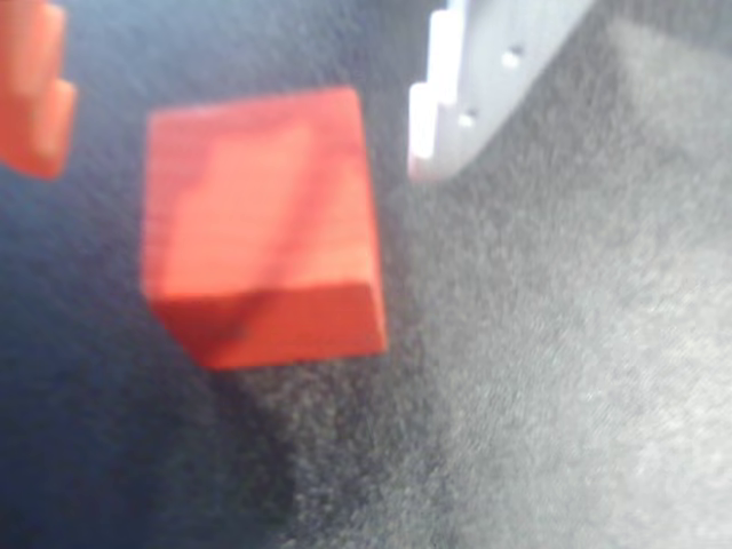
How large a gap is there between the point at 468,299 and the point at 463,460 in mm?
26

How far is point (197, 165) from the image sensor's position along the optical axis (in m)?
0.103

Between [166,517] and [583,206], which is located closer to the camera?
[166,517]

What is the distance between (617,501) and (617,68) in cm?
8.6

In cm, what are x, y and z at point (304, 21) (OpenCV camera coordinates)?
(-1.8, -5.2, 15.4)

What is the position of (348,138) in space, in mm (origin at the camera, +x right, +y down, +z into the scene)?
(-6, -18, 105)

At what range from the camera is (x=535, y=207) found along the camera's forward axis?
130 millimetres

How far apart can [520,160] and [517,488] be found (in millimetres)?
59

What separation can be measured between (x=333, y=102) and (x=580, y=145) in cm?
5.2

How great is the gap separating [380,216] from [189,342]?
1.60 inches

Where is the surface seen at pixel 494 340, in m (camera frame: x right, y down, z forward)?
(0.016, 0.011, 0.118)

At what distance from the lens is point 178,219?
0.099m

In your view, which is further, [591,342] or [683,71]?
[683,71]

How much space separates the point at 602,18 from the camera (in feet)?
0.506

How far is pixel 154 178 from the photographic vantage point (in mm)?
103

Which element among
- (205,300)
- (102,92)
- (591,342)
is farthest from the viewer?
(102,92)

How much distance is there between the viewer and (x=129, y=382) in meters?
0.114

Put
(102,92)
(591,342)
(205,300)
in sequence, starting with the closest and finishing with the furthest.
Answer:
(205,300)
(591,342)
(102,92)

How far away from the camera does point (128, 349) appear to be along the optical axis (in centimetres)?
11.7

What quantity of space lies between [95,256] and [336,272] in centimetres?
5.4

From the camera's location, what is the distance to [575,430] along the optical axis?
11.0 cm

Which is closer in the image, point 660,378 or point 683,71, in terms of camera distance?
point 660,378

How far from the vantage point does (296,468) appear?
0.108 meters
